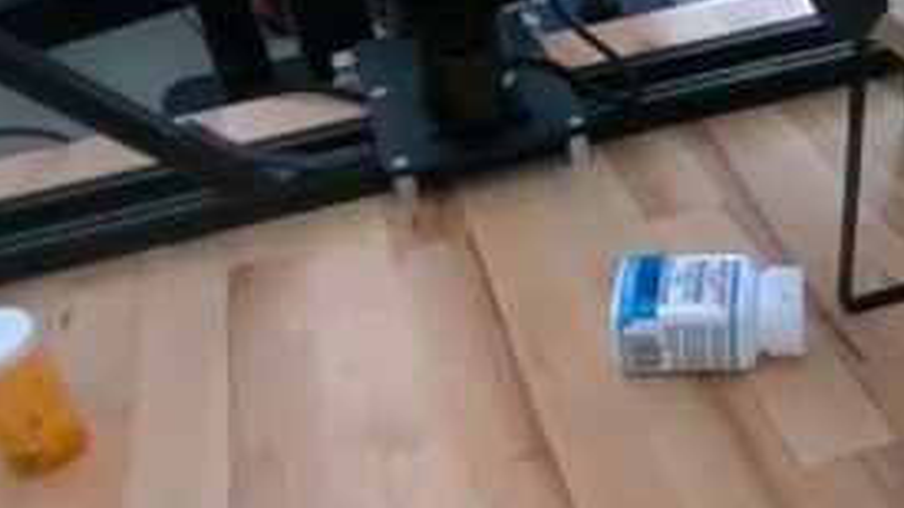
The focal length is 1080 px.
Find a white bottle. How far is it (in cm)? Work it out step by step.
Position in the image: (707, 308)
Edge pixels: (612, 315), (803, 315)
Size in the image = 803 − 612 = 191 px
Physical size ≈ 8.3 cm
Depth = focal length × physical size ÷ size in the image = 1080 × 8.3 ÷ 191 = 46.9 cm
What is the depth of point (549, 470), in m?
0.450
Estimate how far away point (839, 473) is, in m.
0.428
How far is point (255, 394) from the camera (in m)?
0.511
